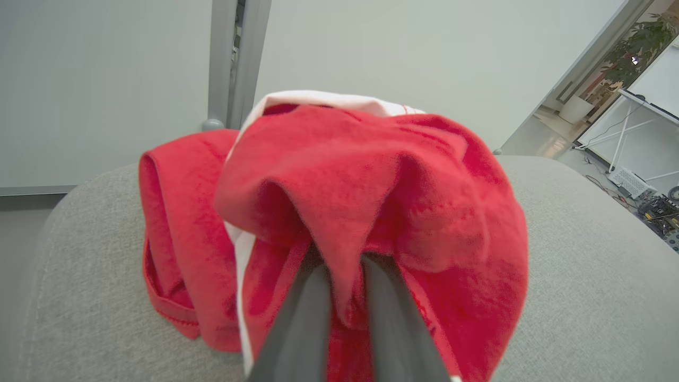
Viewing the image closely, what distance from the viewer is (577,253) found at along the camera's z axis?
32.0 centimetres

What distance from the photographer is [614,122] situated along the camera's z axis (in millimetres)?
2742

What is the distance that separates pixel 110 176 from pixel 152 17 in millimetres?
270

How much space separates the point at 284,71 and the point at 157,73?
0.201 metres

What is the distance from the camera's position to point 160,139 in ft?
1.537

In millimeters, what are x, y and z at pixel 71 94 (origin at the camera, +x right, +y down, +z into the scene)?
(-398, -145, 366)

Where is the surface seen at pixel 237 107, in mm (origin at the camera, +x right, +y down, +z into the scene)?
(-191, -158, 489)

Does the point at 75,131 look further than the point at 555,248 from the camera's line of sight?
Yes

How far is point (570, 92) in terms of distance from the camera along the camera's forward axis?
11.316 feet

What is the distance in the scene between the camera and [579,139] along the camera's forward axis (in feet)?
9.967

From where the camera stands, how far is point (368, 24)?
46.7 centimetres

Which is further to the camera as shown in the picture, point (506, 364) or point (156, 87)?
point (156, 87)

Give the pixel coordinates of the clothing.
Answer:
[371, 175]

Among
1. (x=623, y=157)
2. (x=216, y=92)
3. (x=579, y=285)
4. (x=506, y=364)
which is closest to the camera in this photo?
(x=506, y=364)

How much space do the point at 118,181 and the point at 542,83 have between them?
3.549 ft

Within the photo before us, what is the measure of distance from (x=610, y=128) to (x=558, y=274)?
3850 mm

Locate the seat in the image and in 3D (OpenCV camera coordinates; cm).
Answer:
(583, 265), at (29.6, 8.9, 30.3)

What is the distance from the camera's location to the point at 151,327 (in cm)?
13.5

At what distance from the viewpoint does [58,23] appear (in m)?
0.306
